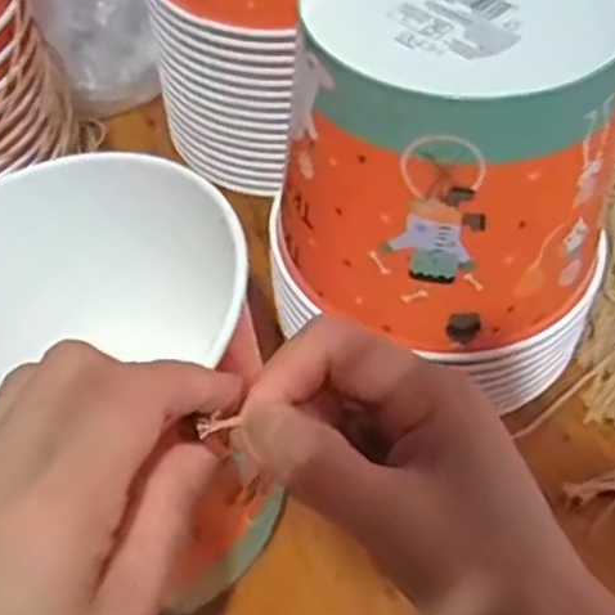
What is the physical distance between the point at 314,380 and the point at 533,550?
7.7 cm

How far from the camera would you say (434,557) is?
0.789 ft

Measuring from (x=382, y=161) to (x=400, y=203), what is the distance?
0.066ft

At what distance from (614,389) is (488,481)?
0.212m

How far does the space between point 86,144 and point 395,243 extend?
307 mm

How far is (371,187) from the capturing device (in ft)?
1.083

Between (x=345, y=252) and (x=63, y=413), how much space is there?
0.182 metres

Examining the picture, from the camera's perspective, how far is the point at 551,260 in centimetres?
35.5

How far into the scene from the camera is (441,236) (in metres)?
0.332

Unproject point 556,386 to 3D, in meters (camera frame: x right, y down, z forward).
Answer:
(0.127, 0.040, 0.443)

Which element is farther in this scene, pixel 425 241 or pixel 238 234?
pixel 425 241

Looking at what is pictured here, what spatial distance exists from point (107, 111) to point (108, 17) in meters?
0.063

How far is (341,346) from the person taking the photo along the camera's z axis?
255 millimetres

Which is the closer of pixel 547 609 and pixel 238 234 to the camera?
pixel 547 609

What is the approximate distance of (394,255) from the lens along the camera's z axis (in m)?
0.348

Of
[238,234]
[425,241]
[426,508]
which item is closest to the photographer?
[426,508]

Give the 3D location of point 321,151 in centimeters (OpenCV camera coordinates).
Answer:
(0.5, -6.4, 33.8)

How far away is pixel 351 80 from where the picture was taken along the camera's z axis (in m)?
0.303

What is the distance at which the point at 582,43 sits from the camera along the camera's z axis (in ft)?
1.053

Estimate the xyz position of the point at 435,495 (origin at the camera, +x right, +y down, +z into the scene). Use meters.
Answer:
(0.035, 0.052, 0.240)

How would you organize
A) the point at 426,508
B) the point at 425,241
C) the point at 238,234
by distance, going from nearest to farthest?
the point at 426,508 < the point at 238,234 < the point at 425,241

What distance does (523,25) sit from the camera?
1.076 feet
